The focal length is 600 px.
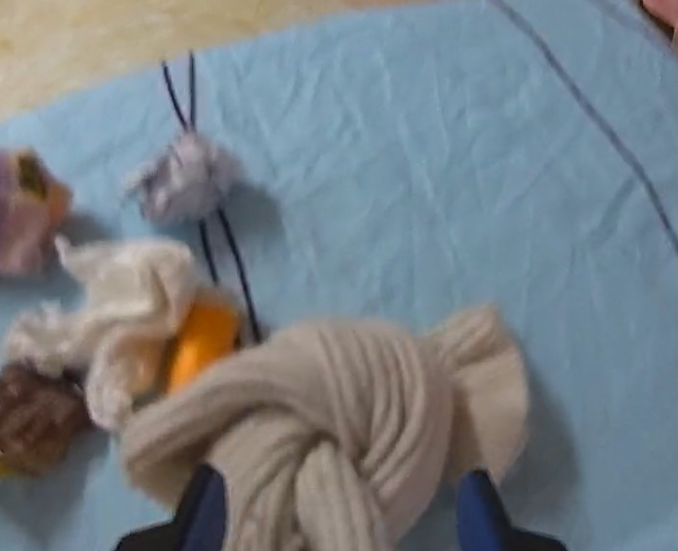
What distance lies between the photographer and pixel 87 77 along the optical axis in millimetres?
1401

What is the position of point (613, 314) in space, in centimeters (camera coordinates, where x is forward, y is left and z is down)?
(19.9, -9.8, 1.2)

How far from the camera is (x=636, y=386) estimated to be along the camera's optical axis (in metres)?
0.185

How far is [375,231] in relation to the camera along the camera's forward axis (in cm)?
21.7

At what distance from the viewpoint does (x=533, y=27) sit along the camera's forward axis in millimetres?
272

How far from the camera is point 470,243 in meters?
0.214

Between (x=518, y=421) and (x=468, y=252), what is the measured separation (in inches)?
2.74

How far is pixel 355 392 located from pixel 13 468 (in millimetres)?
112

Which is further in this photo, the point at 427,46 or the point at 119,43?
the point at 119,43

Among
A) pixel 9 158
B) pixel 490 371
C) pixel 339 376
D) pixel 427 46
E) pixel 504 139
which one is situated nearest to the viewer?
pixel 339 376

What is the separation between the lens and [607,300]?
0.201 meters

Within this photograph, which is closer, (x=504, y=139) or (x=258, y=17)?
(x=504, y=139)

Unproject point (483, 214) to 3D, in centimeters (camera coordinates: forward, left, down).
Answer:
(22.0, -5.4, -2.3)

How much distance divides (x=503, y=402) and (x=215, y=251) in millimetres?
114

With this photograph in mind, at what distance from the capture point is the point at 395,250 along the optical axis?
0.213 m

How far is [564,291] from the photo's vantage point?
0.668ft

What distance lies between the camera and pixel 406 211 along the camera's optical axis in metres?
0.221

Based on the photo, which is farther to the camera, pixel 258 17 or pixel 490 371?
pixel 258 17

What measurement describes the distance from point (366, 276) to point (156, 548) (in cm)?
13.7

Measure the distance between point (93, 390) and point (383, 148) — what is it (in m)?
0.142

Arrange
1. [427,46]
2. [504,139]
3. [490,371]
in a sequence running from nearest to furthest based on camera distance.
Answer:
[490,371]
[504,139]
[427,46]

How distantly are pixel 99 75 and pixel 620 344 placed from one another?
4.934 ft

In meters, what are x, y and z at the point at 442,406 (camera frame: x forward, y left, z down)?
(0.155, -0.028, 0.035)
